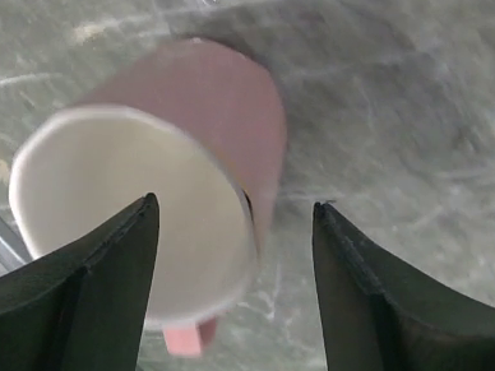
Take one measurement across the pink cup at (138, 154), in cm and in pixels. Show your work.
Physical size ≈ 6.9 cm
Edges: (71, 107), (262, 241)
Apparent size = √((262 − 71)² + (241 − 107)²) = 233 px
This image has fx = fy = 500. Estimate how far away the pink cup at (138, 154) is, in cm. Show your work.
Distance = focal length × physical size ÷ apparent size = 500 × 6.9 ÷ 233 = 14.8 cm
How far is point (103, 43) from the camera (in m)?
0.252
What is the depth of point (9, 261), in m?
0.335
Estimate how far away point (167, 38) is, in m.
0.245
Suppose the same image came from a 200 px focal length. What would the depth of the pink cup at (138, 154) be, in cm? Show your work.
Distance = focal length × physical size ÷ apparent size = 200 × 6.9 ÷ 233 = 5.9 cm
